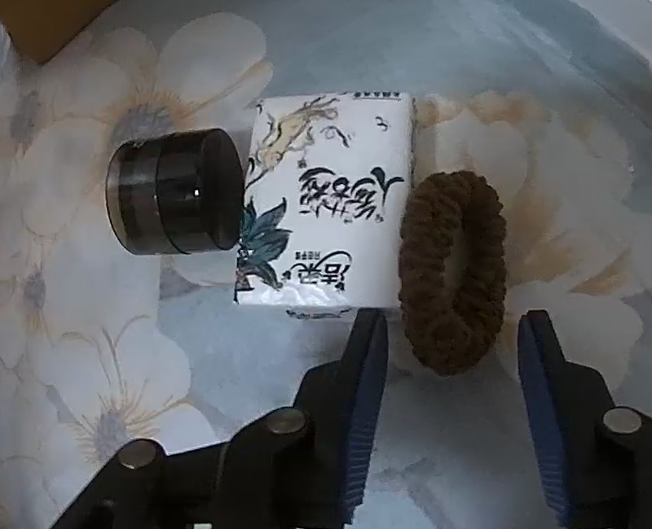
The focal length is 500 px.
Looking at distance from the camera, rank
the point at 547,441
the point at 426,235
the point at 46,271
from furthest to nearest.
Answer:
the point at 46,271
the point at 426,235
the point at 547,441

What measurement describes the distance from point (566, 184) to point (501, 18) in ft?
0.22

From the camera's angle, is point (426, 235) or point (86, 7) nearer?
point (426, 235)

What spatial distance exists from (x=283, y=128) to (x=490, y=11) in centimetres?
8.7

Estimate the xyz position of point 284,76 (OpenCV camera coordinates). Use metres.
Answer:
(-0.016, -0.064, 0.165)

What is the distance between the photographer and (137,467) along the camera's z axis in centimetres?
7.7

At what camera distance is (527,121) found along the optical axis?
0.14 meters

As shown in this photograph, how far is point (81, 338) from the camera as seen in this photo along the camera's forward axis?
0.525 ft

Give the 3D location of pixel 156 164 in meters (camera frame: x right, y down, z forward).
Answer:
(-0.046, -0.024, 0.126)

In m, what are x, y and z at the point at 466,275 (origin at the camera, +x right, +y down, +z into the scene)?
(0.035, 0.003, 0.121)

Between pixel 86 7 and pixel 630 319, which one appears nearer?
pixel 630 319

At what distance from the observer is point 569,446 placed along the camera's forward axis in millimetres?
70

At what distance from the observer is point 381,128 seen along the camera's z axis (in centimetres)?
13.1

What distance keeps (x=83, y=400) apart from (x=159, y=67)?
0.13 metres

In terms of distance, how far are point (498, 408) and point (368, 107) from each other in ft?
0.30

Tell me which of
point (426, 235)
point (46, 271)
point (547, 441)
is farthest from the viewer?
point (46, 271)

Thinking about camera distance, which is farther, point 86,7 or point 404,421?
point 86,7

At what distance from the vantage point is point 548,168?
137 millimetres

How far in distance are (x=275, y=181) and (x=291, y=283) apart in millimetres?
28

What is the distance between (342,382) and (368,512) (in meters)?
0.06

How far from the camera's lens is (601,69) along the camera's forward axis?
0.14m

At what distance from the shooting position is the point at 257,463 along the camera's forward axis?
74mm

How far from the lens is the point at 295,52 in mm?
167
